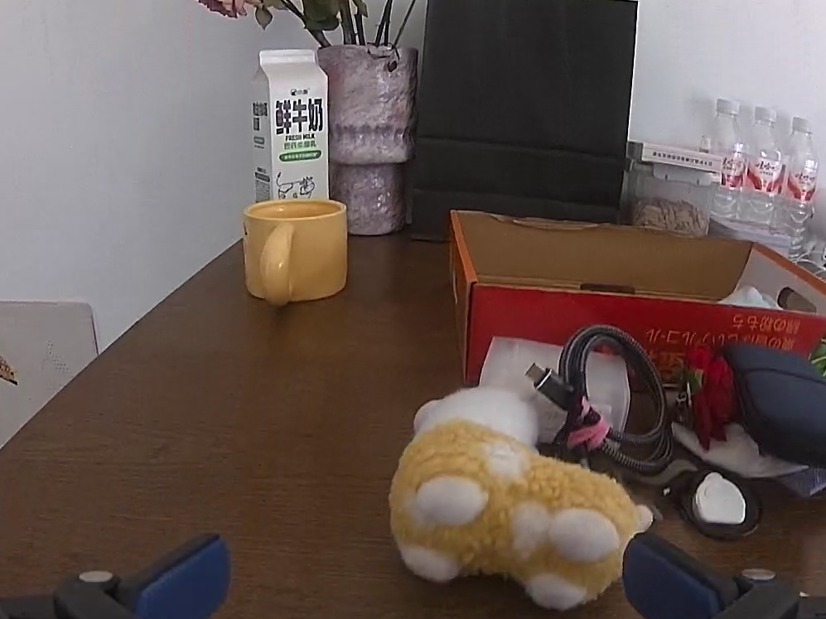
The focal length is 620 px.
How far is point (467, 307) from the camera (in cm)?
39.1
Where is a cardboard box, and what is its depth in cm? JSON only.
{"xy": [672, 309], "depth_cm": 38.0}
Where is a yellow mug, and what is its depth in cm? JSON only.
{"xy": [295, 242], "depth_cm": 50.8}
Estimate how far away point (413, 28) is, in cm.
71.7
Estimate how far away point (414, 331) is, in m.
0.488
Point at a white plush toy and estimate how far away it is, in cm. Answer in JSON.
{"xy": [474, 496], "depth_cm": 22.4}
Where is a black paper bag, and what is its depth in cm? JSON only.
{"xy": [524, 92], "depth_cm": 66.7}
